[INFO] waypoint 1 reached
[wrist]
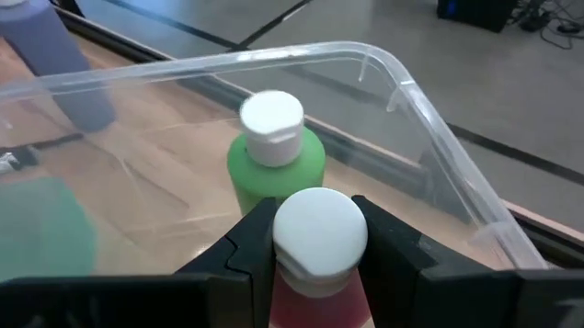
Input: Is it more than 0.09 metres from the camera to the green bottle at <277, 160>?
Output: Yes
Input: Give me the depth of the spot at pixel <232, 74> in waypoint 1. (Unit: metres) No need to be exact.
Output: About 0.19 metres
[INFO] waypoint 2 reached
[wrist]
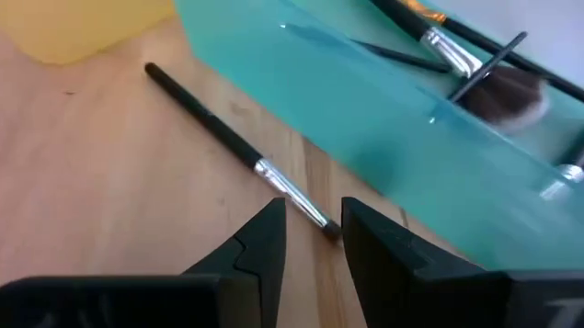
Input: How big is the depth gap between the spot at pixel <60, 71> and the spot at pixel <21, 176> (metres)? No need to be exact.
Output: About 0.03 metres
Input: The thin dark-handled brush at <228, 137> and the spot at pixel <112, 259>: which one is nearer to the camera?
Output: The spot at pixel <112, 259>
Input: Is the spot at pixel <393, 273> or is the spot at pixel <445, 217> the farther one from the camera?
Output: The spot at pixel <445, 217>
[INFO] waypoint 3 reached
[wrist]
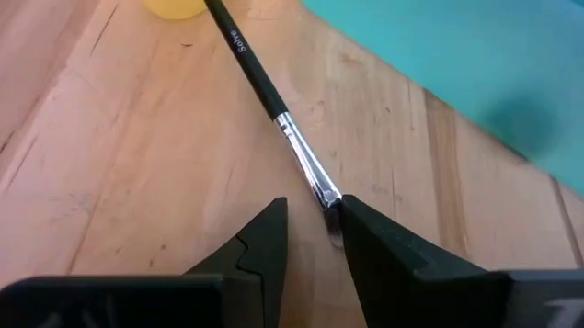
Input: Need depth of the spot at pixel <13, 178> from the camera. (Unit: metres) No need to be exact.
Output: About 0.12 metres
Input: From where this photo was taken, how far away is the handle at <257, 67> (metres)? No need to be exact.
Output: About 0.13 metres
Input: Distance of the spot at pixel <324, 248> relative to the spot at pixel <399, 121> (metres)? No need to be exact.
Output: About 0.06 metres
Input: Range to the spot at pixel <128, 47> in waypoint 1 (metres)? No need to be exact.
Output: About 0.46 metres
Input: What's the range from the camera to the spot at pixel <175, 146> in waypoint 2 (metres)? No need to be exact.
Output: About 0.14 metres
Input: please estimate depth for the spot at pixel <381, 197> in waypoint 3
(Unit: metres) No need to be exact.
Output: About 0.11 metres
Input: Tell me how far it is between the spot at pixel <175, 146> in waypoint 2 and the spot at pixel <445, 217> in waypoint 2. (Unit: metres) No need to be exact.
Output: About 0.12 metres
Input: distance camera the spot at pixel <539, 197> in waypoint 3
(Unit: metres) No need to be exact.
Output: About 0.11 metres
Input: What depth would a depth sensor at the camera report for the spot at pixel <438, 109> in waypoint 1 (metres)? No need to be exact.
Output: About 1.66 metres
